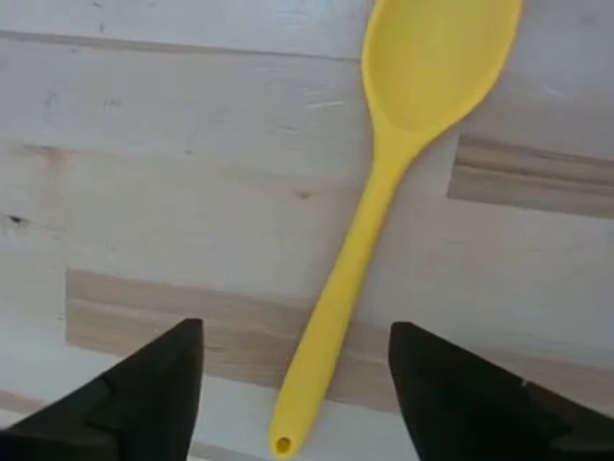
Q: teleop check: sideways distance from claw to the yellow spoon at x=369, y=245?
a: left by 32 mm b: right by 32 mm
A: b
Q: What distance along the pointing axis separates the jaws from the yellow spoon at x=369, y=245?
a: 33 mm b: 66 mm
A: b
